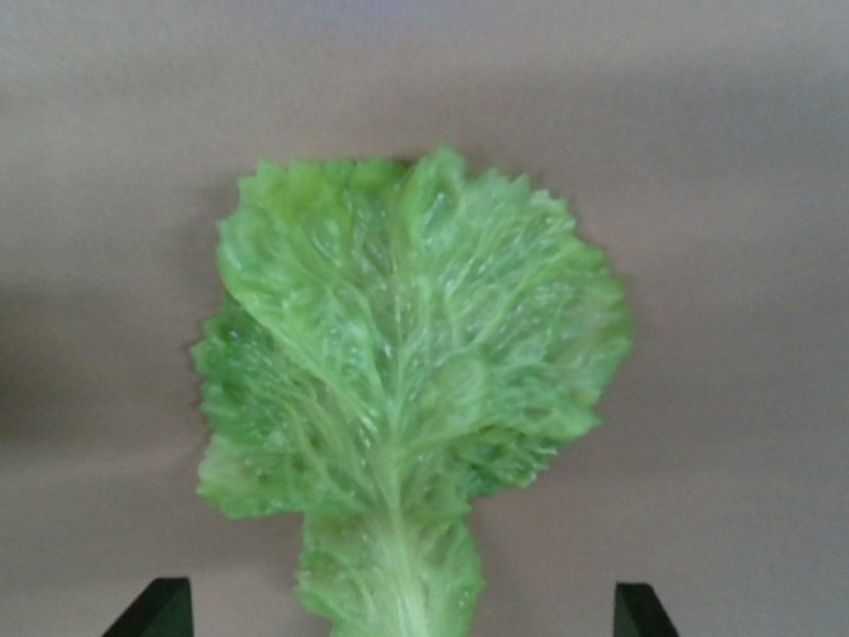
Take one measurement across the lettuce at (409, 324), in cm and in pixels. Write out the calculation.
Actual size ≈ 13.2 cm
Opposite edges: (302, 602), (468, 172)
Size in pixels = √((468 - 302)² + (602 - 172)²) = 461 px
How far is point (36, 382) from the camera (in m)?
0.201
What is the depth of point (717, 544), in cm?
24.5
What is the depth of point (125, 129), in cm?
17.9
